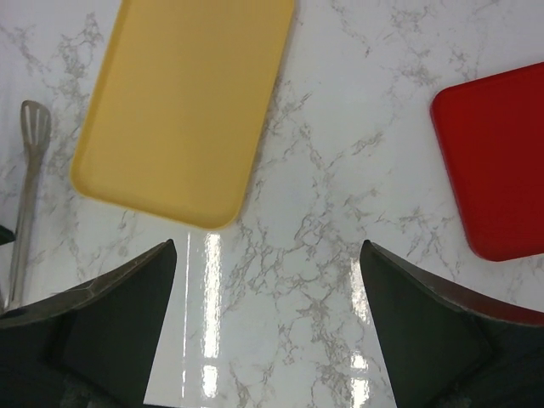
### A gripper heading camera-right to come level with the red lid halts here. Which error is this, stopped short or overshot?
stopped short

### During a right-to-left gripper sweep in the camera's view, is the red lid reached before or after the gripper's present spot?
before

